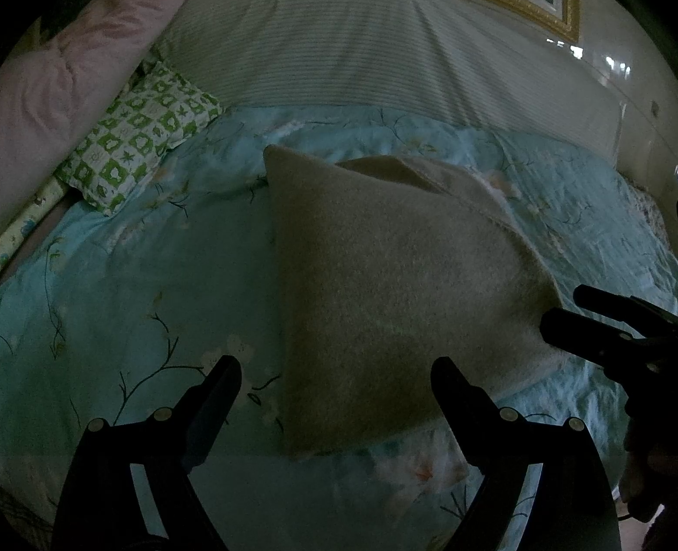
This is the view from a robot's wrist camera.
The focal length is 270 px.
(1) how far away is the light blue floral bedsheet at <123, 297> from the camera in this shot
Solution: 20.4 centimetres.
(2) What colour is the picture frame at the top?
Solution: Gold
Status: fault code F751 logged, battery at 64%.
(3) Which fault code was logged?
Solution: The logged fault code is F751.
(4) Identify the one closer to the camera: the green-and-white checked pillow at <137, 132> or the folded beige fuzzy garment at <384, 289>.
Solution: The folded beige fuzzy garment.
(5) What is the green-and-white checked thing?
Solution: It is a small pillow.
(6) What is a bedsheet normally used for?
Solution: Covering a mattress
